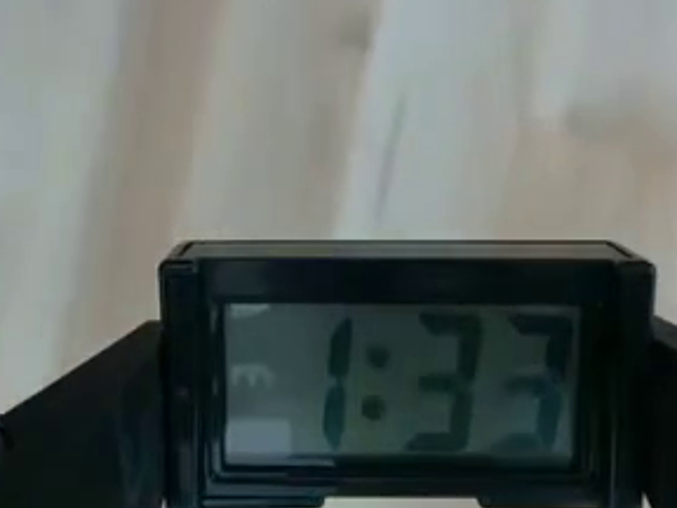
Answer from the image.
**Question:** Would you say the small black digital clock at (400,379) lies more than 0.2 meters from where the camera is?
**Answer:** No.

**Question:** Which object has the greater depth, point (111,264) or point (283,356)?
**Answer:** point (111,264)

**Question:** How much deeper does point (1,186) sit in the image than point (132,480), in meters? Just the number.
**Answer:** 0.138

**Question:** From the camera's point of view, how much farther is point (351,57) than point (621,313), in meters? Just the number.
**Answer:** 0.122

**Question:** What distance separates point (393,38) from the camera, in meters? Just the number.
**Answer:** 0.214

